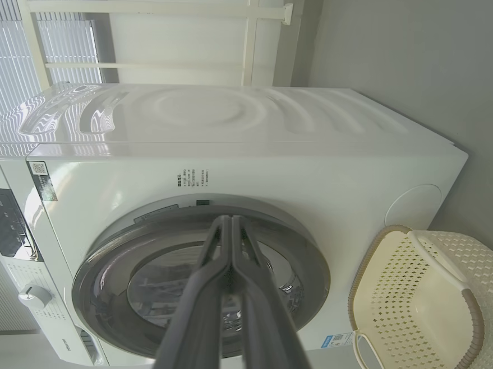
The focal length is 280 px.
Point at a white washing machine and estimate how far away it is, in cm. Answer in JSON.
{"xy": [100, 176], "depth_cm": 41.0}
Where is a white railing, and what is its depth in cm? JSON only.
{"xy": [249, 10], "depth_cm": 116.4}
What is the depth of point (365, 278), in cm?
59.1
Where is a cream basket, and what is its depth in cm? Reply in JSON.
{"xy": [444, 306], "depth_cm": 53.9}
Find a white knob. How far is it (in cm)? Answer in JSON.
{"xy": [35, 296], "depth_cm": 58.1}
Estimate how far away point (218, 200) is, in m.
0.43
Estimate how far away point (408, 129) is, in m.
0.54
